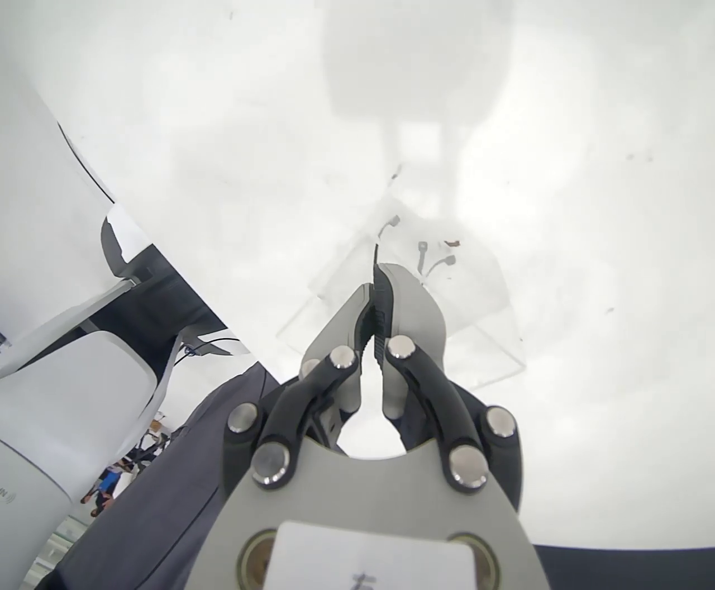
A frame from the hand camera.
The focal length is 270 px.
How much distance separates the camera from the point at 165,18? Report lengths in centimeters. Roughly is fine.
Its depth is about 11 centimeters.
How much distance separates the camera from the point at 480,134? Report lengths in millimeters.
Roughly 107 millimeters from the viewpoint.
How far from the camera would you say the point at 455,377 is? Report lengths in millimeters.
That's 193 millimeters.
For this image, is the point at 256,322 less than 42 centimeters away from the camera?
yes
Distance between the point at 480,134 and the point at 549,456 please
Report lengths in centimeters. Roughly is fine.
Somewhere around 26 centimeters.
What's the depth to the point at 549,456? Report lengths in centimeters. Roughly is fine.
Its depth is about 22 centimeters.
